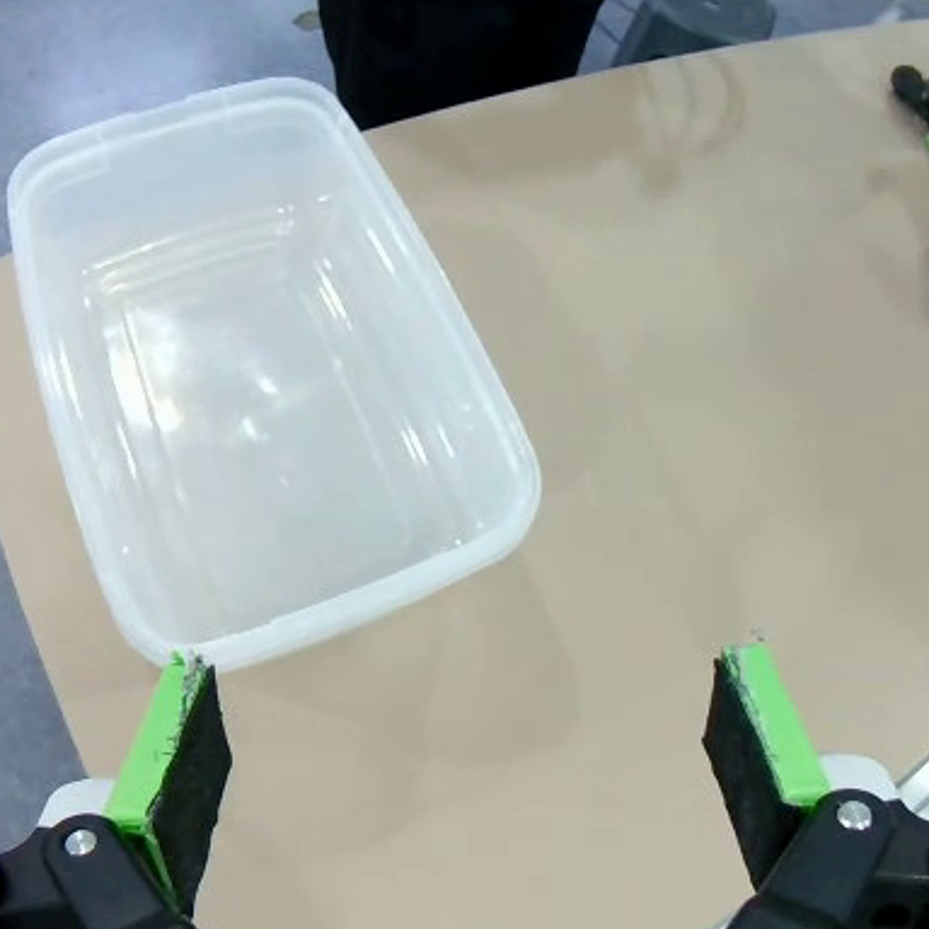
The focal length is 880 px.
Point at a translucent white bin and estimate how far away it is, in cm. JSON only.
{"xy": [293, 448], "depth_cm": 51.6}
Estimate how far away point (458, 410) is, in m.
0.466
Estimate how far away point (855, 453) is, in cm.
58.7
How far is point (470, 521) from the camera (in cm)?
51.2
